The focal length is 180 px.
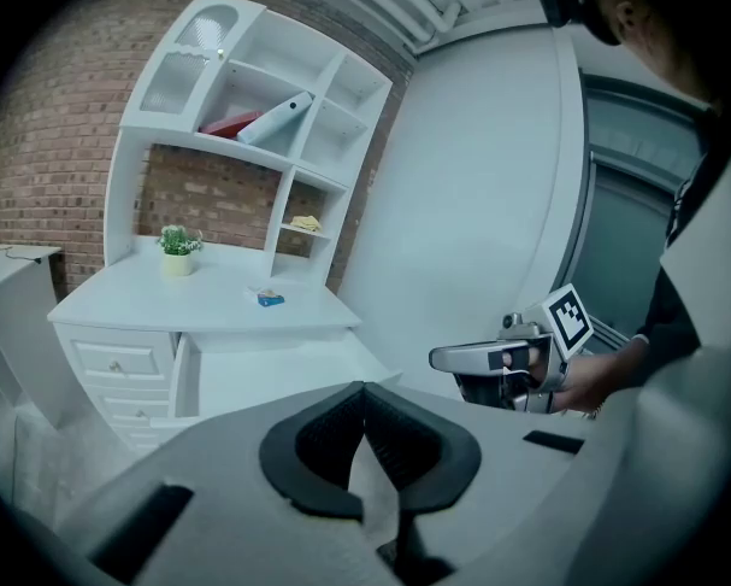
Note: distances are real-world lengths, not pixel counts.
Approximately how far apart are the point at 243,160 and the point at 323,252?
0.652 meters

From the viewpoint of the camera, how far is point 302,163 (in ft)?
2.086

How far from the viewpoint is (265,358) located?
525 mm

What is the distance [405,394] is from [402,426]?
20 millimetres

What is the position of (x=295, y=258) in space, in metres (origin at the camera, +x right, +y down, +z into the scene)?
(-0.413, -0.204, 1.024)

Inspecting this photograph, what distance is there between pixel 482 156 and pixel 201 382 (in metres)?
1.312

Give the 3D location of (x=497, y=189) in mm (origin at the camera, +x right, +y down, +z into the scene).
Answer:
(547, -423, 595)

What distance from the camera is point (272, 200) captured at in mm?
882

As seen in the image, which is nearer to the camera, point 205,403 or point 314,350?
point 205,403

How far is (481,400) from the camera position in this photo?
0.192 m

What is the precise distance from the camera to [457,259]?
742 mm

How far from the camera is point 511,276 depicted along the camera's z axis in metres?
0.573

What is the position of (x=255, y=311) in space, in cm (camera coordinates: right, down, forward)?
(-34.6, 5.9, 52.0)

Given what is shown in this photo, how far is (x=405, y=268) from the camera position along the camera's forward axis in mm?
956

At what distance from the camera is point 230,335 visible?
0.455 metres

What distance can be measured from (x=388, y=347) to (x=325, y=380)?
0.540 meters

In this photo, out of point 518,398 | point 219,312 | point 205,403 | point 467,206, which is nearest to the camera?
point 518,398

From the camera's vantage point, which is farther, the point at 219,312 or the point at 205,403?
the point at 219,312

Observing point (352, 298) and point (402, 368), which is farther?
point (352, 298)

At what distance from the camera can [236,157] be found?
2.016 ft

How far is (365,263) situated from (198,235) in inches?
36.64

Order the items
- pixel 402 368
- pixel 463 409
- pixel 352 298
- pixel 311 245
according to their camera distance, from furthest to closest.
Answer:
1. pixel 352 298
2. pixel 311 245
3. pixel 402 368
4. pixel 463 409

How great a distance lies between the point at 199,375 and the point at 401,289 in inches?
36.05
